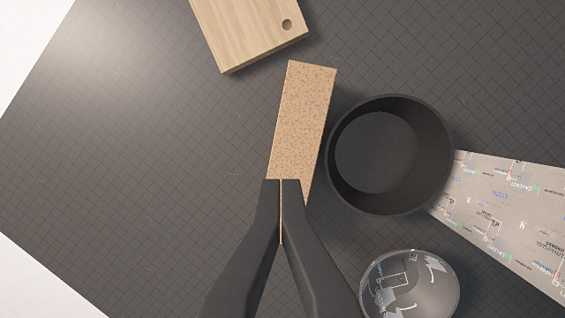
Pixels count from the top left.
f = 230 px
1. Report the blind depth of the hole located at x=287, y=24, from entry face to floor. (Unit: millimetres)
about 5 mm
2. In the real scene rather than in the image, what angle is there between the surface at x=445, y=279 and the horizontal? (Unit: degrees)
about 56 deg
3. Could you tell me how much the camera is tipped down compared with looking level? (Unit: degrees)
about 80 deg
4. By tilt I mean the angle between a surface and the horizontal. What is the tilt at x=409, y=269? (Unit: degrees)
about 0 deg
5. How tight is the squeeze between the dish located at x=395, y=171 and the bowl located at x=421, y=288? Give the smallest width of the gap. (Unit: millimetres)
about 39 mm
